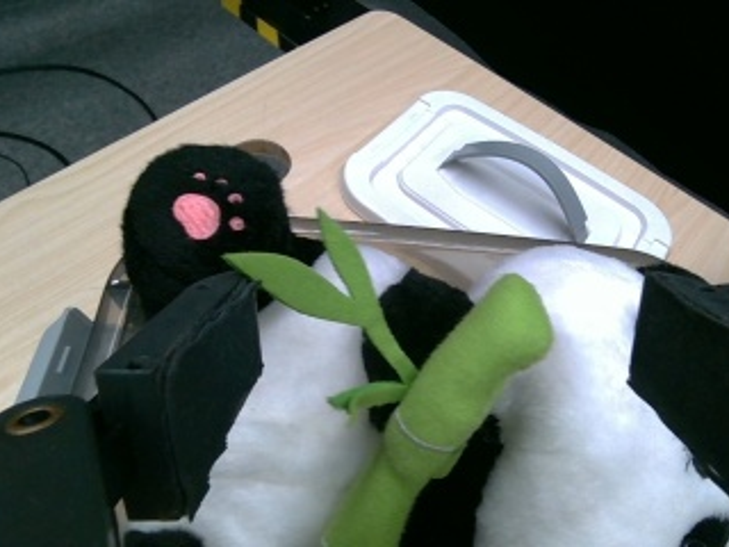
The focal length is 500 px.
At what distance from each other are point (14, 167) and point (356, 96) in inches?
41.62

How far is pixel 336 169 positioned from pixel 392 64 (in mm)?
151

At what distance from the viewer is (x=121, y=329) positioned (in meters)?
0.173

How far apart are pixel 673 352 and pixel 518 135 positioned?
37.9 cm

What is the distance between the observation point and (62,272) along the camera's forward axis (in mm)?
323

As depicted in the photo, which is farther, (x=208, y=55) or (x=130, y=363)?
(x=208, y=55)

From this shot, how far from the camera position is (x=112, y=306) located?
17.5 cm

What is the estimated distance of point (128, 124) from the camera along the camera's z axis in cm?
127.4

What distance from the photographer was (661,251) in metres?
0.368

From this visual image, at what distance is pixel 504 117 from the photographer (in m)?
0.433

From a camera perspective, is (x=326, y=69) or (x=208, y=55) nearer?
(x=326, y=69)

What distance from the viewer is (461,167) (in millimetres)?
398

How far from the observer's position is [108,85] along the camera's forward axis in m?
1.335

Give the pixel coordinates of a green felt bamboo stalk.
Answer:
[449,399]

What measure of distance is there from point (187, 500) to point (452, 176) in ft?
1.151

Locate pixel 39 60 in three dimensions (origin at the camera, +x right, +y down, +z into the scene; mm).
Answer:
(-844, -558, 1355)

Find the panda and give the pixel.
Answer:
[295,454]

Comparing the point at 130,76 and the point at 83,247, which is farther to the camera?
the point at 130,76

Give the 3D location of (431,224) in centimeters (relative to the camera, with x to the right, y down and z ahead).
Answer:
(5.1, -3.7, 36.8)
